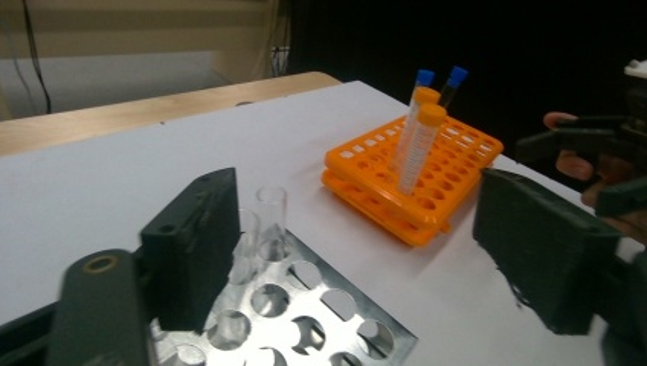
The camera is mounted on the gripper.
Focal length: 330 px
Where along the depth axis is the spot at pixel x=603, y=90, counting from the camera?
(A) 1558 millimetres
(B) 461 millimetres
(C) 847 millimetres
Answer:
C
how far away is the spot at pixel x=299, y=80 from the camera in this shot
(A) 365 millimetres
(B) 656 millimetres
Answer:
B
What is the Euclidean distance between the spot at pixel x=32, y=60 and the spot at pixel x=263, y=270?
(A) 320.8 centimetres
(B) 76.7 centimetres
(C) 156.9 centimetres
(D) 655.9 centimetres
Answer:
C
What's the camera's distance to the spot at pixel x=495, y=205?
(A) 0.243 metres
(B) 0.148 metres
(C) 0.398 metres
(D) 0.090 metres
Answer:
D
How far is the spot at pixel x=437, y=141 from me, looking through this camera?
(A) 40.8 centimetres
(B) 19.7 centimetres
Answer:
A
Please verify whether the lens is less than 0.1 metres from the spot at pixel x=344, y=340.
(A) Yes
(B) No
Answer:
B
